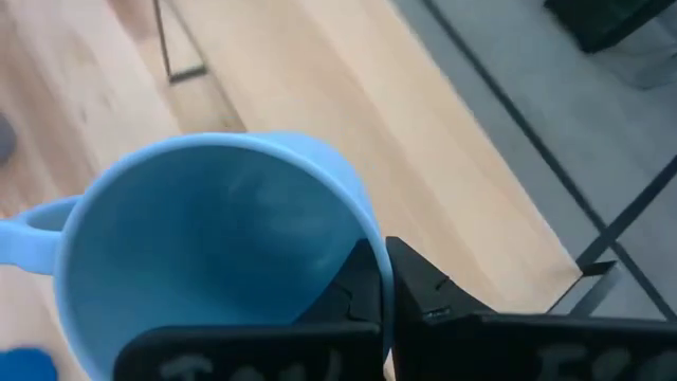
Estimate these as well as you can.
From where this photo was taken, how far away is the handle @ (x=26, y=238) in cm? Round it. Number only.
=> 10
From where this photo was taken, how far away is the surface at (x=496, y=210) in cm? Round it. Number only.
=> 29
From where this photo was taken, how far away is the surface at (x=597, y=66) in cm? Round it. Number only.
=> 222
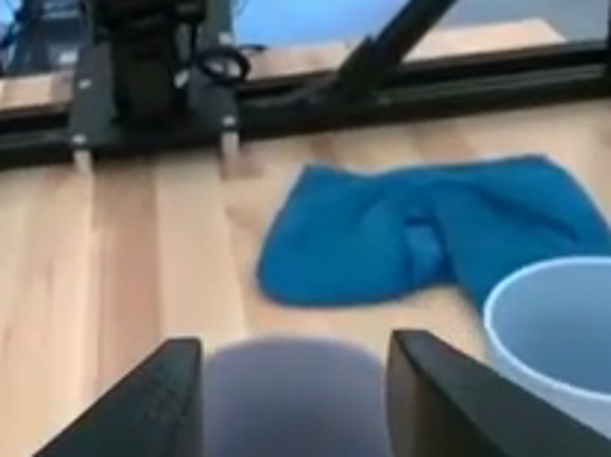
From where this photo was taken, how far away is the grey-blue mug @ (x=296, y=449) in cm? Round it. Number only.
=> 35
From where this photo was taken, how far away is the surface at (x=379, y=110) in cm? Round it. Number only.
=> 72
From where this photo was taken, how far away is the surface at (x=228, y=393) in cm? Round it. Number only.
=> 34
